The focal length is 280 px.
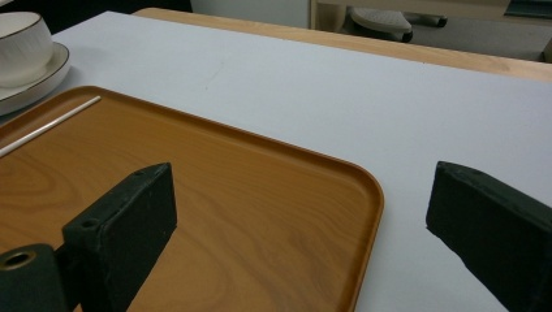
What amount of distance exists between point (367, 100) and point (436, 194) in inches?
9.23

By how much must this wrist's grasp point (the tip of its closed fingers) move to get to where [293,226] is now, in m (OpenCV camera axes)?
(0.004, 0.046, 0.095)

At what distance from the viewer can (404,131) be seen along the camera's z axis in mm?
275

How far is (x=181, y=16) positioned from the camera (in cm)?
55.4

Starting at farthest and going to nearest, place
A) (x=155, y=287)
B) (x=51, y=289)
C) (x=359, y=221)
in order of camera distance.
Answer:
(x=359, y=221), (x=155, y=287), (x=51, y=289)

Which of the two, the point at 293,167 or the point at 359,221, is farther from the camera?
the point at 293,167

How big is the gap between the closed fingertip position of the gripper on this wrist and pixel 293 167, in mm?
136

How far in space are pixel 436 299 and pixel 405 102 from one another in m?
0.20

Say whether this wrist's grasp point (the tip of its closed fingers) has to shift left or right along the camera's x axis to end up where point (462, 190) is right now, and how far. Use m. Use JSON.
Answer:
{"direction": "right", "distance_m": 0.047}

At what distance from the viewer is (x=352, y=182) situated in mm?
232

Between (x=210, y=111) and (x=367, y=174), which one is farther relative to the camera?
(x=210, y=111)

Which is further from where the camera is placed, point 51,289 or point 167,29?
point 167,29

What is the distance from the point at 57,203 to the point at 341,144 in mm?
250

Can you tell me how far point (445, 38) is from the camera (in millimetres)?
1588

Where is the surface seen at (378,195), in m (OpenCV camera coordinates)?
(0.077, 0.030, 0.212)

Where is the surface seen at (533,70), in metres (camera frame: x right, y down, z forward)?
(0.331, -0.109, 0.361)

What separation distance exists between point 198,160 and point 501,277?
0.751ft

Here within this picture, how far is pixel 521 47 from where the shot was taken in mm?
1470

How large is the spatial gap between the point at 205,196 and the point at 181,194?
20mm

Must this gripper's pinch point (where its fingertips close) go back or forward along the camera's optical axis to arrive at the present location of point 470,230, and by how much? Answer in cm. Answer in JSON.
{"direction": "back", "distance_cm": 3.1}

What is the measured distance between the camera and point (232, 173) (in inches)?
9.68

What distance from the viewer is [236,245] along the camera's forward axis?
0.20 m

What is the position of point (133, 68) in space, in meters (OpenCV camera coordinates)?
(-0.200, -0.123, 0.396)

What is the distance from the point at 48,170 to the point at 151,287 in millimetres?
168

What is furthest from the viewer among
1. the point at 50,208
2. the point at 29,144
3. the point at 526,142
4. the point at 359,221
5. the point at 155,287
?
the point at 29,144

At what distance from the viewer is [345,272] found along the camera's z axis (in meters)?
0.18

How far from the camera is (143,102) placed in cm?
31.4
